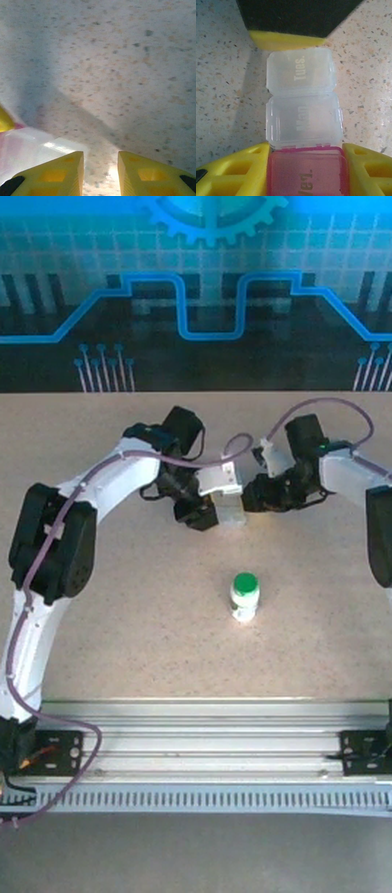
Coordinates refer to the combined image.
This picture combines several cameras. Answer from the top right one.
Gripper-frame vertical error to the translucent pill box at (303,95) in cm? No need to be exact. Return JSON. Positive means down.
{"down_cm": -3}
From the tips of the fingers, how far forward along the approach axis is the translucent pill box at (303,95) in cm? No need to be exact. Return JSON.
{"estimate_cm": 1}
